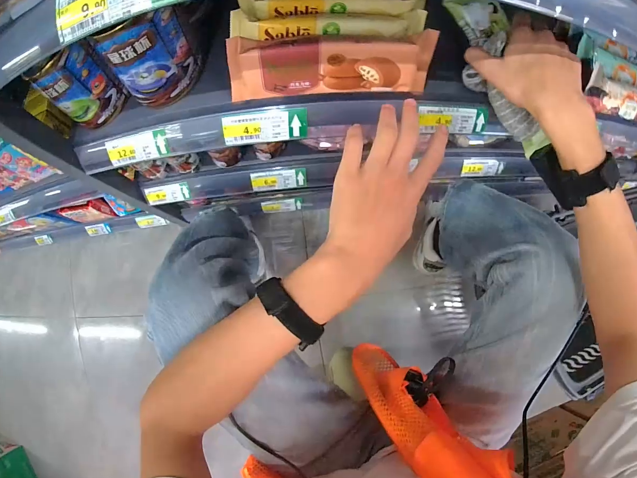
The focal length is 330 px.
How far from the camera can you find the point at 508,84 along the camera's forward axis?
23.6 cm

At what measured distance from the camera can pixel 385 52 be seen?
27.2cm

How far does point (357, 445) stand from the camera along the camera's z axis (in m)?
0.403

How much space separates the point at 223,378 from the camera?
0.250m

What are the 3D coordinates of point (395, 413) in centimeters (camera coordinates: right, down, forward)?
(8.8, 22.5, 37.0)

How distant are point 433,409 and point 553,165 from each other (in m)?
0.360

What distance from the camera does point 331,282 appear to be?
265 millimetres

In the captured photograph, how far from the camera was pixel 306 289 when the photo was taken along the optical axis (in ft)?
0.864

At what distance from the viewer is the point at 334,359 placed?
74.8cm

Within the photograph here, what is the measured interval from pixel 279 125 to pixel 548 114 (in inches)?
10.67

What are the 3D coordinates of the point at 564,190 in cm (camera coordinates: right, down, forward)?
(21.7, -4.5, 23.0)

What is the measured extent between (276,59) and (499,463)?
0.429 meters

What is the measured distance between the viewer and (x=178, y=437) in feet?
0.797

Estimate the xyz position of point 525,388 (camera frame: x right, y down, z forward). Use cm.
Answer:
(25.2, 19.7, 32.5)

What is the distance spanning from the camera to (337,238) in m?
0.271
